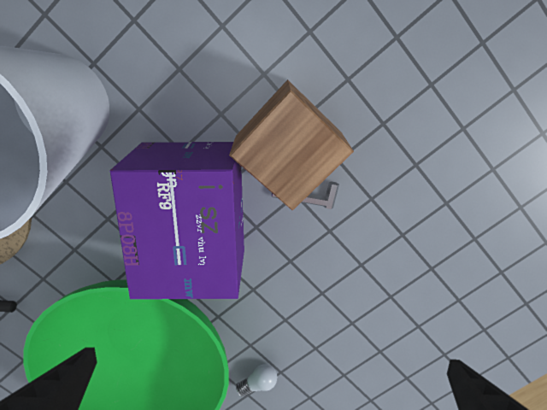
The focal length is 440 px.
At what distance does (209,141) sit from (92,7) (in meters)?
0.105

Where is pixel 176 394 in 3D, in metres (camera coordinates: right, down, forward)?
(-0.079, 0.154, 0.355)

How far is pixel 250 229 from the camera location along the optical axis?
0.318m

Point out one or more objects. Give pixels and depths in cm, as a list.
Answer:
- cube [290,146]: 24.4 cm
- box [180,219]: 24.6 cm
- bulb [258,380]: 34.8 cm
- bowl [132,349]: 35.4 cm
- hex key [321,199]: 30.3 cm
- cup [55,122]: 19.3 cm

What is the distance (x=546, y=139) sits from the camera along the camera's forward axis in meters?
0.293

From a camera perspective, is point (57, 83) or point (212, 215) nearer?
point (57, 83)

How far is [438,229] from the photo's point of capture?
0.318 m

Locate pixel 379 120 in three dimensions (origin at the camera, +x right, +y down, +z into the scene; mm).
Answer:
(70, -56, 288)

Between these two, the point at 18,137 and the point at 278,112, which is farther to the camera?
the point at 18,137

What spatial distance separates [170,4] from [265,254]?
179mm

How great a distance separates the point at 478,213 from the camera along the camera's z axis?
31.3 centimetres

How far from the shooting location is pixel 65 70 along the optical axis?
9.19 inches

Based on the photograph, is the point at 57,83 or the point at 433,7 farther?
the point at 433,7

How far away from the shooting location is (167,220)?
0.246 m

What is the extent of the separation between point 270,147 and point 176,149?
0.218 feet

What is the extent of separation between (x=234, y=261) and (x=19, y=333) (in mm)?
219

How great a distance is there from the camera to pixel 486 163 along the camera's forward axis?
29.9 centimetres

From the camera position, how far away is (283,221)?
0.316 m
